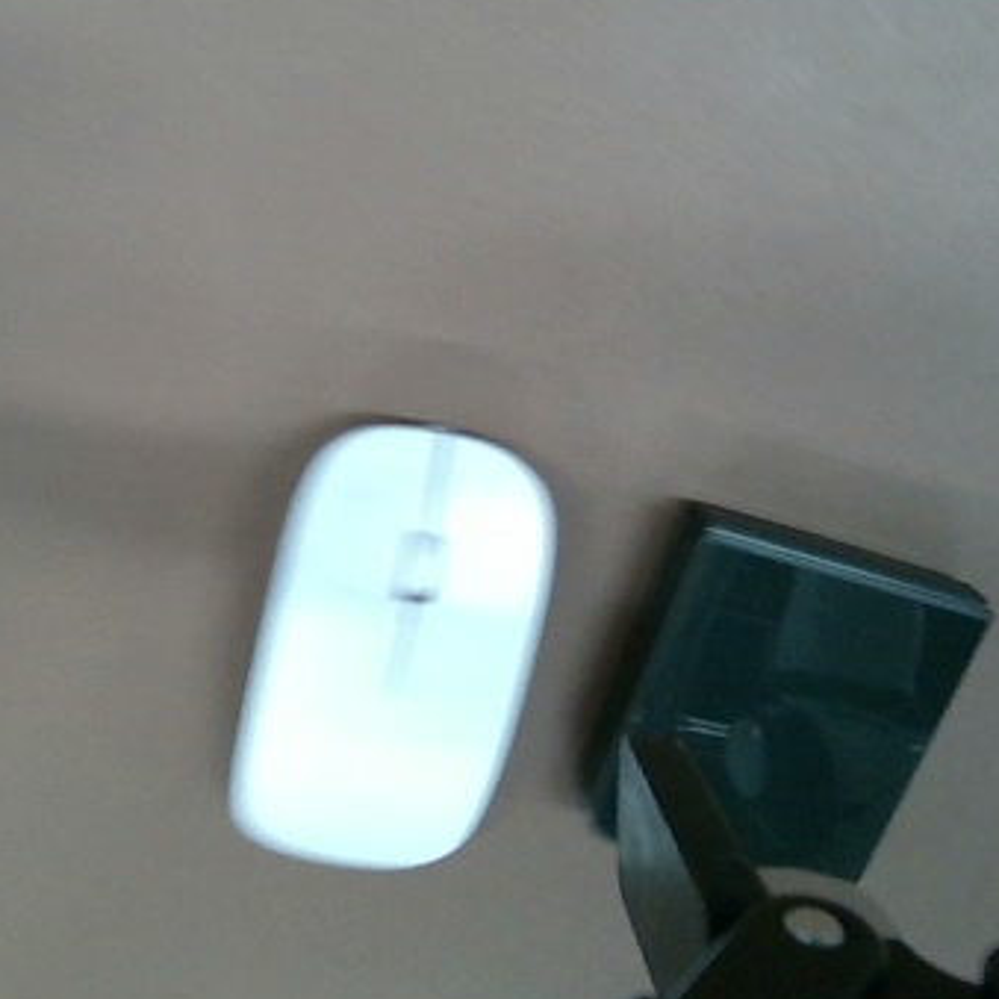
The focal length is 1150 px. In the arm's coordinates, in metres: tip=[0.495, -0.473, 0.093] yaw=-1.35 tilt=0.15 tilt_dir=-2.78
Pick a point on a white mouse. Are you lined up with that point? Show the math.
White mouse: at (411, 584)
Spot straight below the gripper: (299, 578)
Error right in the image ~ 0.023 m
Error up in the image ~ -0.001 m
Image right, in the arm's axes = (cos(yaw), sin(yaw)) = (cos(-1.35), sin(-1.35)) = (0.219, -0.976)
Image up, in the arm's axes = (-sin(yaw), cos(yaw)) = (0.976, 0.219)
Move = error right * image right + error up * image up = 0.023 * (0.219, -0.976) + (-0.001) * (0.976, 0.219) = (0.004, -0.023) m
New position = tip + move = (0.495, -0.473) + (0.004, -0.023) = (0.499, -0.496) m
Distance to move = sqrt(0.004**2 + (-0.023)**2) = 0.023 m
Lined up (within 0.02 m)? 0.023 >= 0.02, so no
